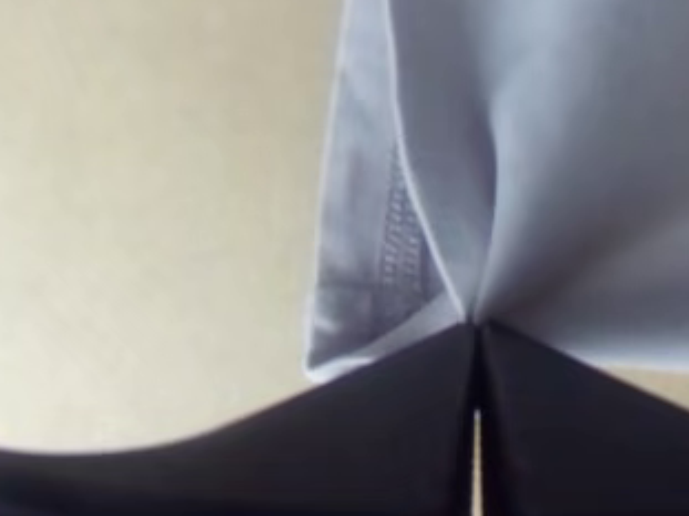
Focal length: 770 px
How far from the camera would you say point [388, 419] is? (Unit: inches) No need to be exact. 3 inches.
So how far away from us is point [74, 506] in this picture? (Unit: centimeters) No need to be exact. 4 centimeters.
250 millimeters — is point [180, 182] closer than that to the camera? Yes.
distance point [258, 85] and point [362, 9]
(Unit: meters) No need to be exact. 0.03 meters.
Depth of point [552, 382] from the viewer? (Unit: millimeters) 79 millimeters.
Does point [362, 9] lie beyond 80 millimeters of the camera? Yes.
